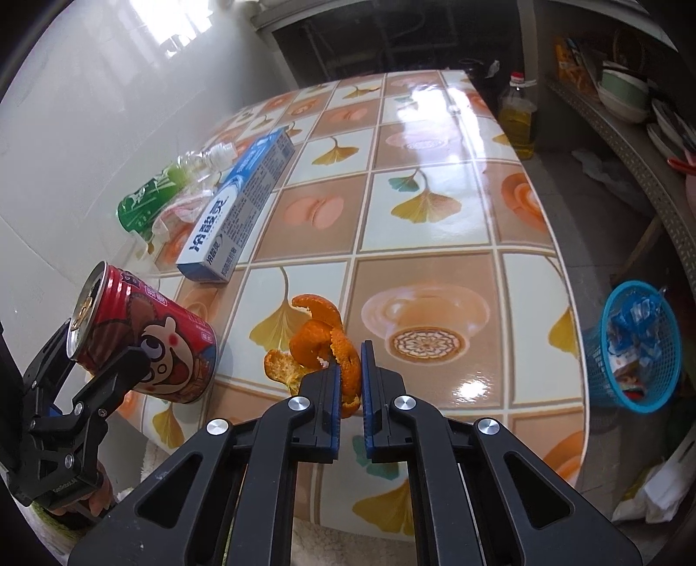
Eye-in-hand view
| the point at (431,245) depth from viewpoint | 174 millimetres |
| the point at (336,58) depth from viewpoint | 1099 millimetres |
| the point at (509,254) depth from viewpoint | 151 millimetres |
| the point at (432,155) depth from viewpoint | 222 millimetres |
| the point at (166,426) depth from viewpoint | 165 millimetres |
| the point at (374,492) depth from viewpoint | 108 millimetres |
